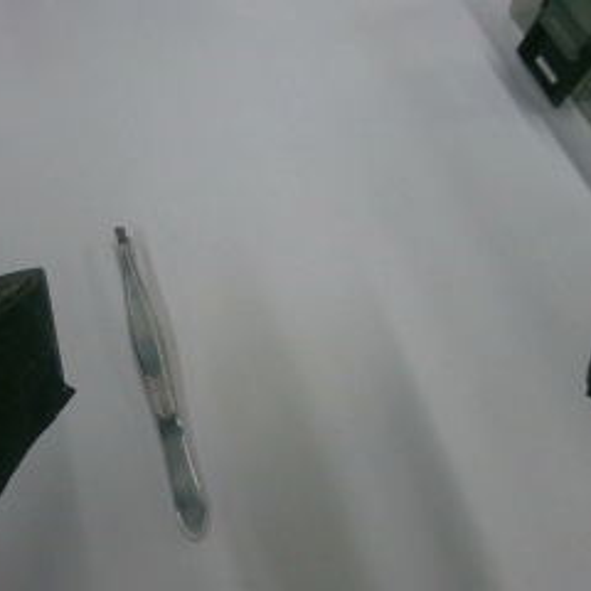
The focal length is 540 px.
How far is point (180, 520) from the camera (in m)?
0.13
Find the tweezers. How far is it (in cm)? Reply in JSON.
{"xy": [158, 380], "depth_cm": 14.8}
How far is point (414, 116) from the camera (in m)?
0.19
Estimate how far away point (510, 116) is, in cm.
18.8
